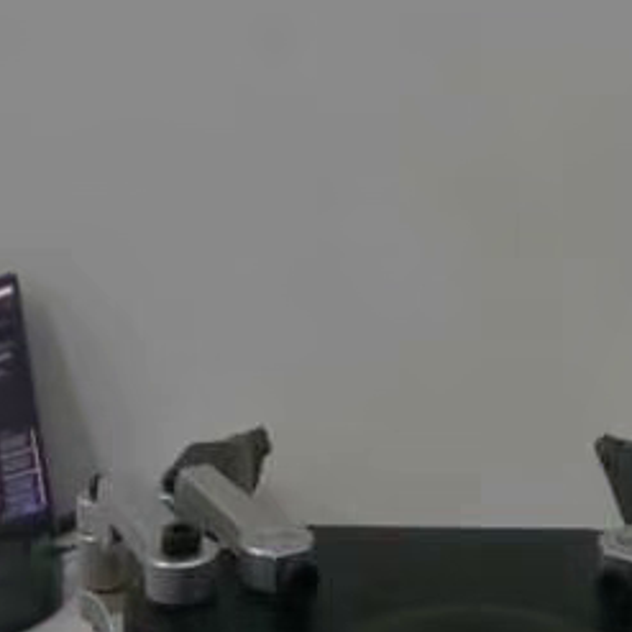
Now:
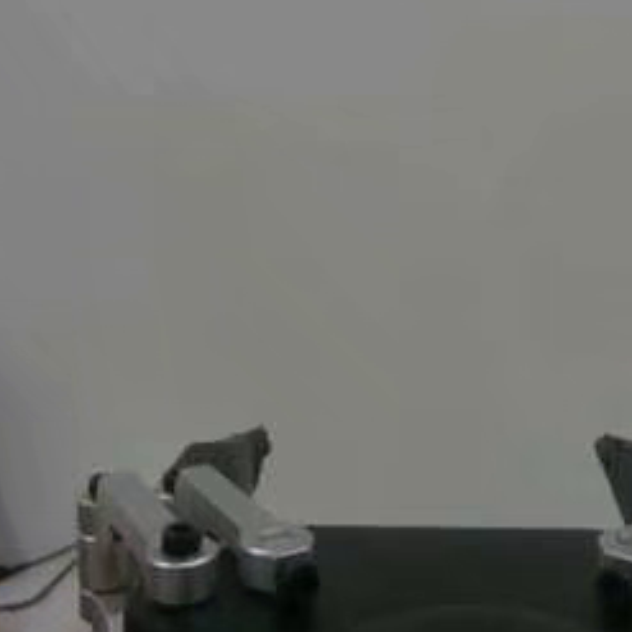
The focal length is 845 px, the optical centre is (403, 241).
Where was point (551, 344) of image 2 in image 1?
[620, 297]
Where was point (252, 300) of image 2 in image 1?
[324, 257]
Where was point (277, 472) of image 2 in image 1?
[352, 421]
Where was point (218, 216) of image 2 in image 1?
[290, 175]
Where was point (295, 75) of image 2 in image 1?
[363, 34]
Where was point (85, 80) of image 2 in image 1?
[158, 44]
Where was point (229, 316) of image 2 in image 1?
[302, 272]
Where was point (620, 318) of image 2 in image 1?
out of view
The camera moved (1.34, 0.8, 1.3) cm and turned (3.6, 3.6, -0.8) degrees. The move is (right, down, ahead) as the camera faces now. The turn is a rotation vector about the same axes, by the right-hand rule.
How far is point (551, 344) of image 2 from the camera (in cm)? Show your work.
Same point in image 1: (620, 297)
Lens distortion: small
With the camera's turn undone = (620, 297) rotated by (-3.6, -3.6, 0.8) degrees = (564, 352)
Parallax in x = 564 − 551 = 13 px
Pixels from centre = 564 − 403 = 161 px
Depth = (focal length × move right − pixels from centre × move ahead) ÷ parallax = (845 × 1.34 − 161 × 1.3) ÷ 13 = (1132.3 − 209.3) ÷ 13 = 923 ÷ 13 = 71.0 cm
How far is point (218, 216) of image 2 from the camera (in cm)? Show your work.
Same point in image 1: (290, 175)
Lens distortion: small
With the camera's turn undone = (290, 175) rotated by (-3.6, -3.6, 0.8) degrees = (236, 226)
Parallax in x = 236 − 218 = 18 px
Pixels from centre = 236 − 403 = -167 px
Depth = (focal length × move right − pixels from centre × move ahead) ÷ parallax = (845 × 1.34 − (-167) × 1.3) ÷ 18 = (1132.3 − (-217.1)) ÷ 18 = 1349.4 ÷ 18 = 75.0 cm
